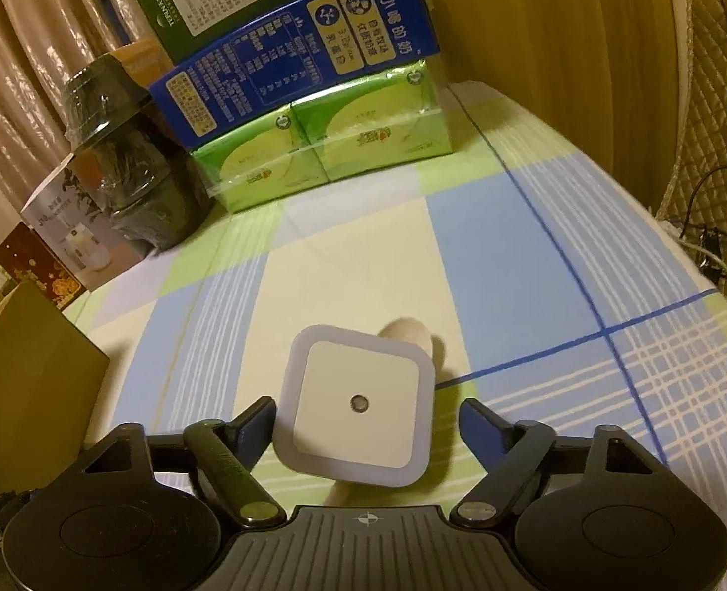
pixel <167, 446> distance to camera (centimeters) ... 8
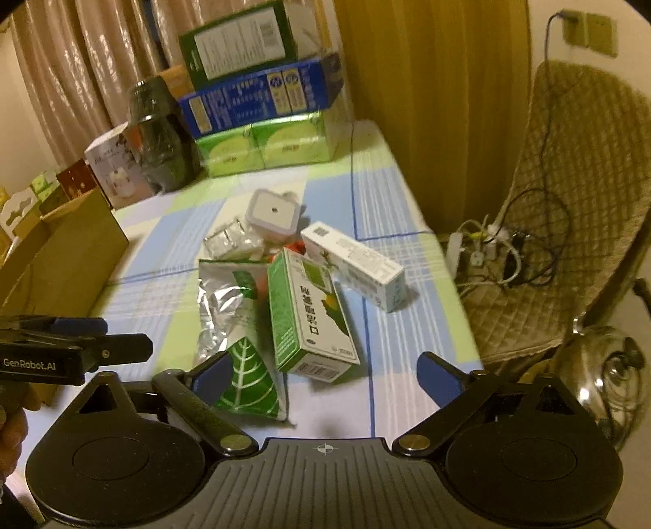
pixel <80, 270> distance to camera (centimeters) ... 36
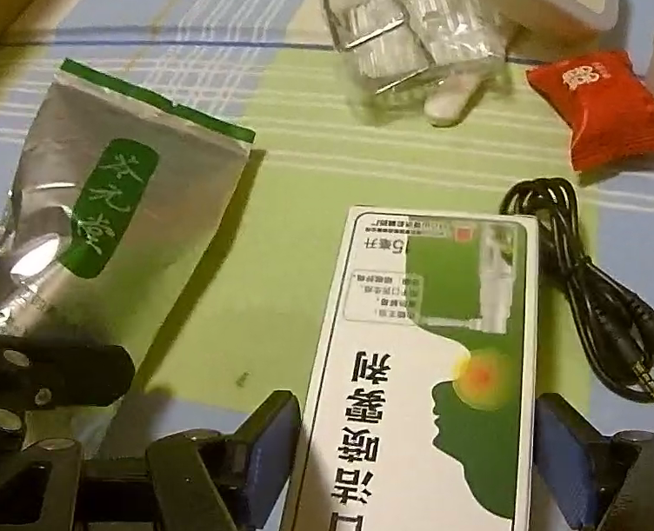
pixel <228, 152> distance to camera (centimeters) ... 23
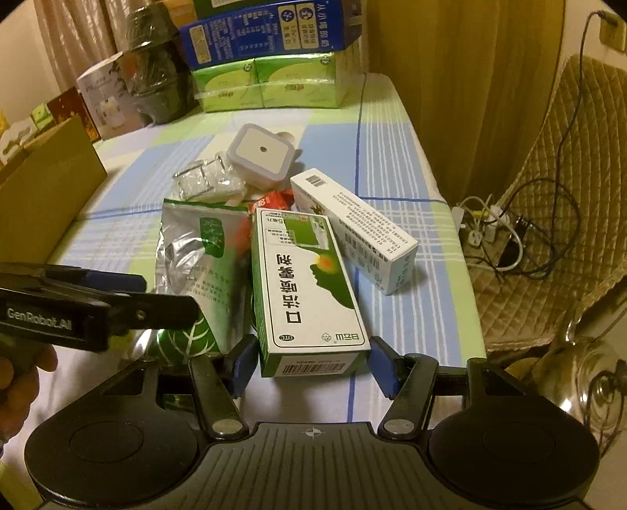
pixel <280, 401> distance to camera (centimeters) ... 17
